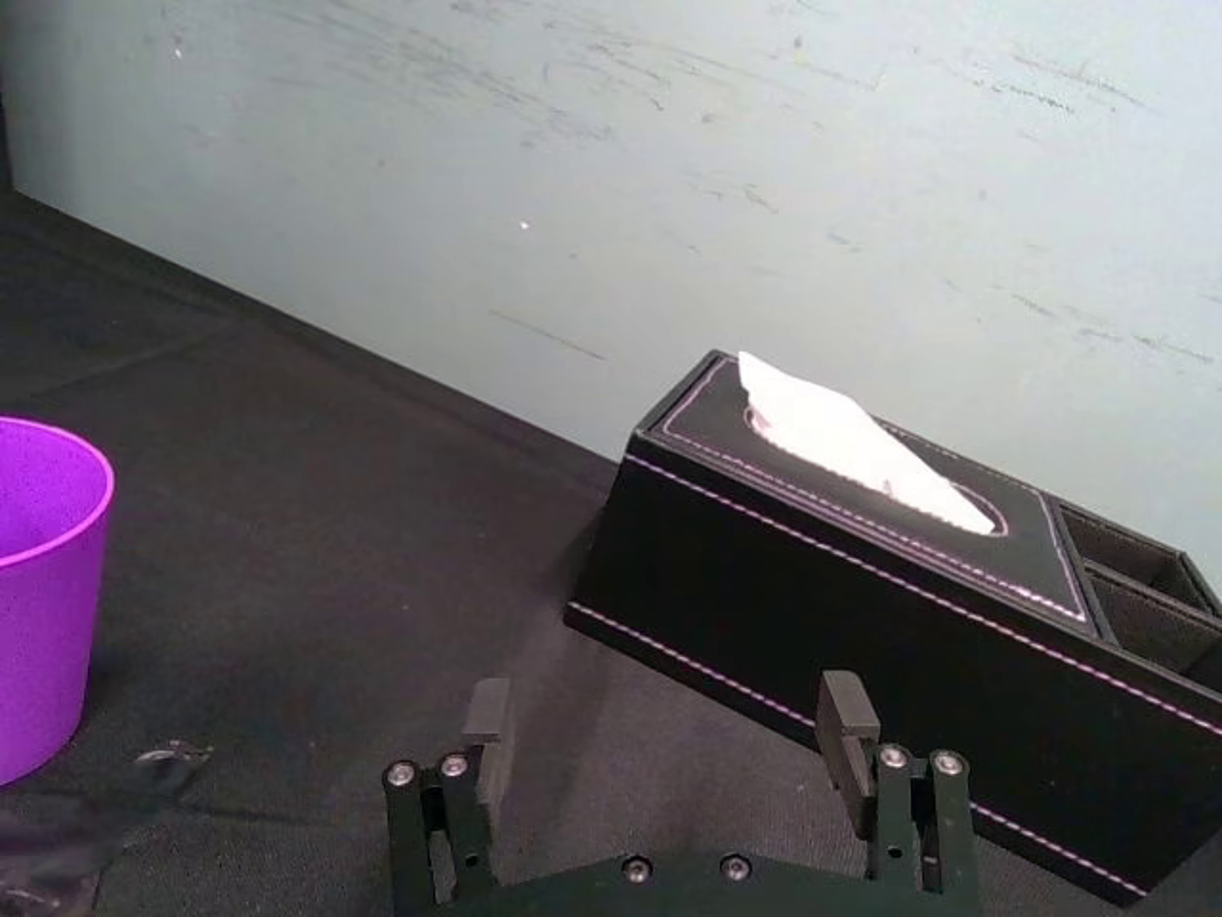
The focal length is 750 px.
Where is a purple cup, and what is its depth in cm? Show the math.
Location: (58, 482)
Endpoints: (57, 430), (57, 751)
Apparent size = 751 - 430 = 321 px
True size ~ 8.7 cm
Distance = focal length * true size / apparent size = 750 * 8.7 / 321 = 20.3 cm
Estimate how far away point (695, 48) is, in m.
0.576
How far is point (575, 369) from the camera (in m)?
0.714
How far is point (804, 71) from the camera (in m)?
0.557
